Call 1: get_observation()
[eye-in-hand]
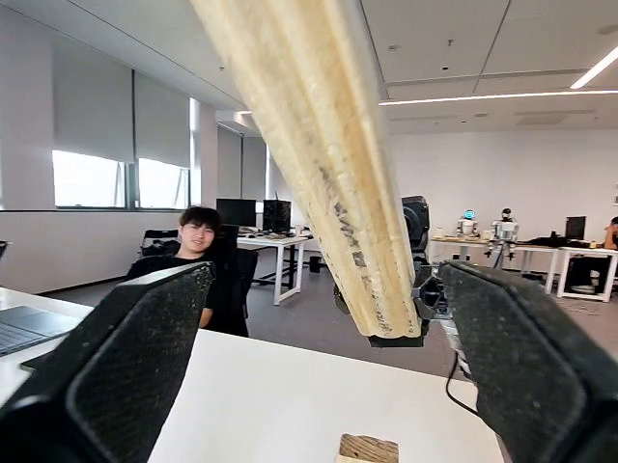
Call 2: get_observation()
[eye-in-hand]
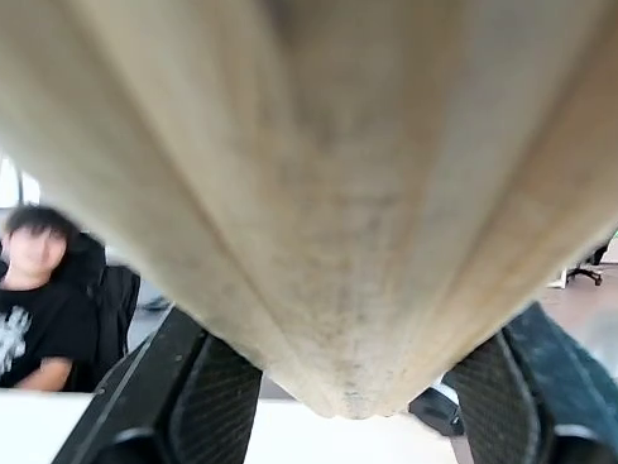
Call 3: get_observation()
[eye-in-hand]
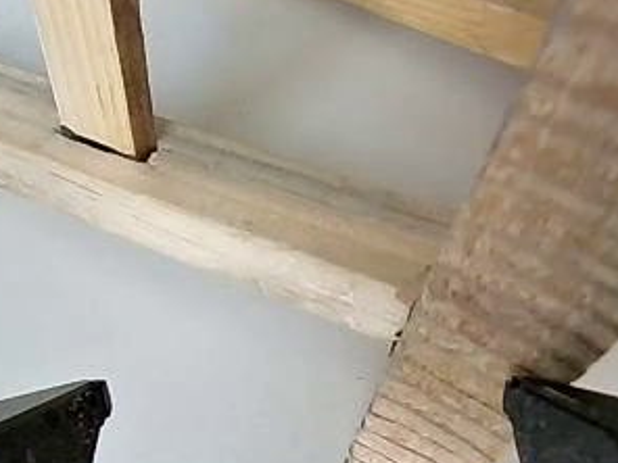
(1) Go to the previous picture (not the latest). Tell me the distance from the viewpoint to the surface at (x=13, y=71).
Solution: 4.1cm
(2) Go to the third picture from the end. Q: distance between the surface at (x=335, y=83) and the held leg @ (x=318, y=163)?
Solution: 2.2cm
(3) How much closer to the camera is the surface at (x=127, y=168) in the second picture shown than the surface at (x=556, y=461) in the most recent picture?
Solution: 3.1cm
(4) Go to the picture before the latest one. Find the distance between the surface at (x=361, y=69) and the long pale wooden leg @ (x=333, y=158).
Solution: 1.0cm
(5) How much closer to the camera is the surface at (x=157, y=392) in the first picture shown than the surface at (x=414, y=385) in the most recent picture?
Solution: 4.0cm
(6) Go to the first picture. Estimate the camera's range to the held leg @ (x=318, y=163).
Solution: 9.3cm
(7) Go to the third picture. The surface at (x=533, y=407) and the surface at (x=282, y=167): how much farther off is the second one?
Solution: 11.1cm
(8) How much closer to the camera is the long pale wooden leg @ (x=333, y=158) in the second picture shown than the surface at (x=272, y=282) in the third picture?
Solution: 13.8cm
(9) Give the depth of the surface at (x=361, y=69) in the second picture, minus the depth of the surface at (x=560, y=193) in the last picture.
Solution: -4.9cm
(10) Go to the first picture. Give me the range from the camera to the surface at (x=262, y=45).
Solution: 7.9cm
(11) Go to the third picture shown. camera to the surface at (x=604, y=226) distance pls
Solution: 8.4cm
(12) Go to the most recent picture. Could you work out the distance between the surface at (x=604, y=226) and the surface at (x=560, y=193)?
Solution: 0.7cm
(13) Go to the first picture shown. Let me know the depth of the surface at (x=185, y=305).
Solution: 8.2cm
